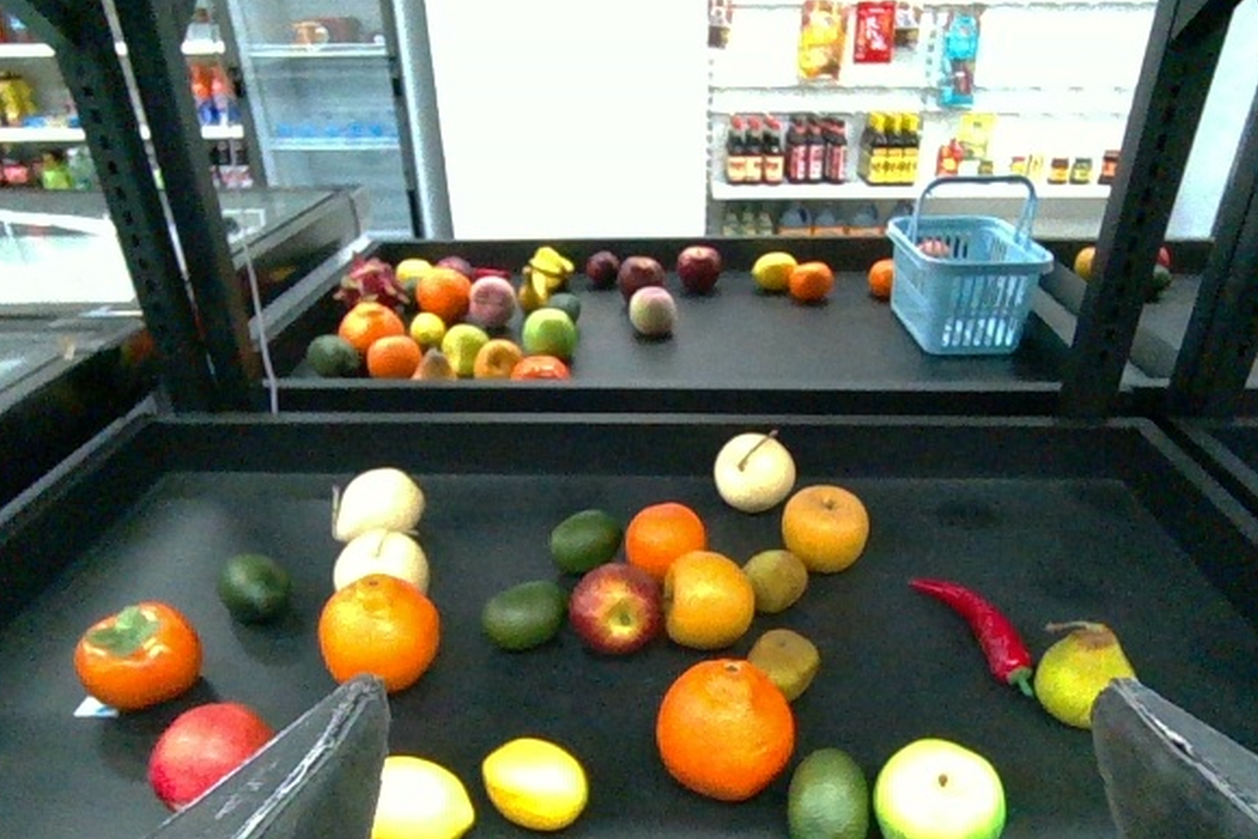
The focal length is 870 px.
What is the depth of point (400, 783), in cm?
56.8
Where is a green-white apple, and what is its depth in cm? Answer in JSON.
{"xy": [939, 796], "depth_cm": 54.3}
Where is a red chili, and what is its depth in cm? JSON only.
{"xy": [1002, 646], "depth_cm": 72.0}
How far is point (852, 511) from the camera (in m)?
0.846
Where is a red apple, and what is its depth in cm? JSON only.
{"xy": [211, 737], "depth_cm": 58.0}
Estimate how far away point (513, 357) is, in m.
1.252
